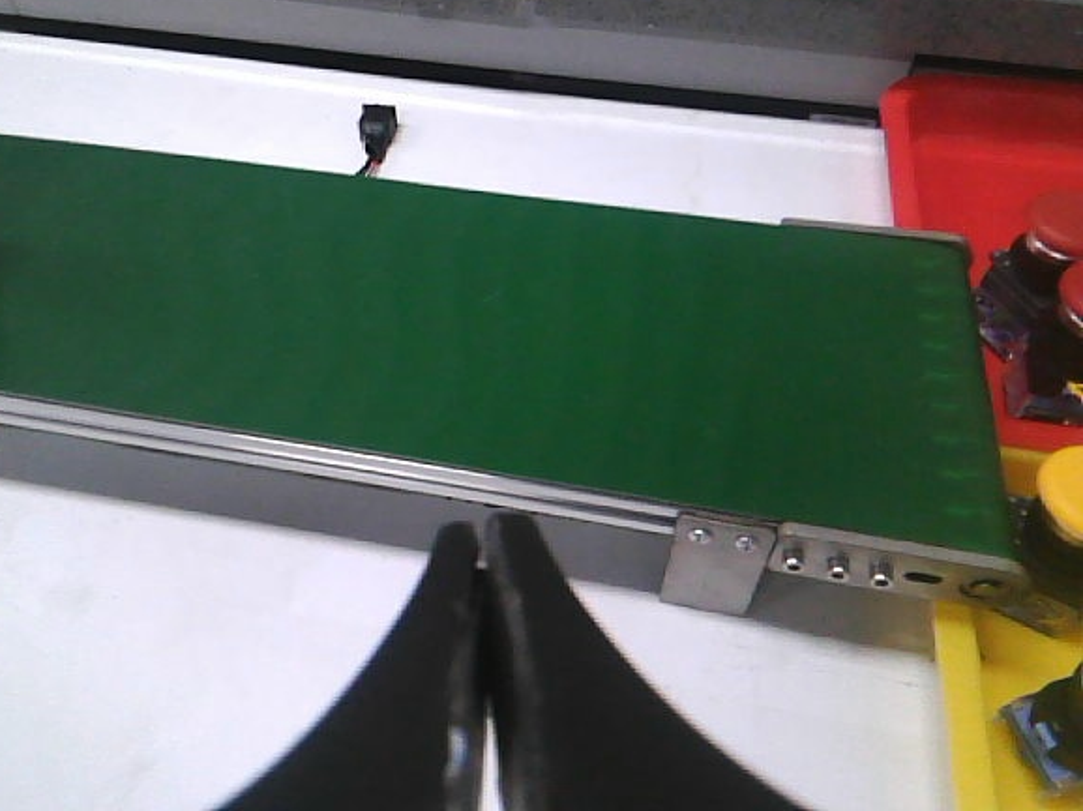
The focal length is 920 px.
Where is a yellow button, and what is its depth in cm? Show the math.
Pixel: (1059, 478)
Edges: (1060, 450), (1060, 532)
Span in pixels = 532 - 450 = 82 px
Real span ≈ 2.8 cm
Depth = focal length · real span / span in pixels = 920 · 2.8 / 82 = 31.4 cm
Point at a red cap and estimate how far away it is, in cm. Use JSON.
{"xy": [1055, 212], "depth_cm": 39.3}
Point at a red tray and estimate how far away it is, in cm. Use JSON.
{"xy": [977, 145], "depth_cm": 53.2}
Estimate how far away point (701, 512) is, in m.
0.318
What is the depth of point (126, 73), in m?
0.615
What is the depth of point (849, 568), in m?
0.313
